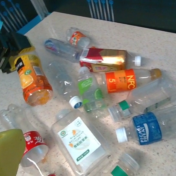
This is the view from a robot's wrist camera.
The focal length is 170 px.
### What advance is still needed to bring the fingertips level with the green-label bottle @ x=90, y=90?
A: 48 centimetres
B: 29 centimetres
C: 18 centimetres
B: 29 centimetres

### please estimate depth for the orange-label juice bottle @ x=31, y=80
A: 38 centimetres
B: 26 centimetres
A: 38 centimetres

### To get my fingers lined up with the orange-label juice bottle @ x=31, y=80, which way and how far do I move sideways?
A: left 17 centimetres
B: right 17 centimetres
A: left 17 centimetres

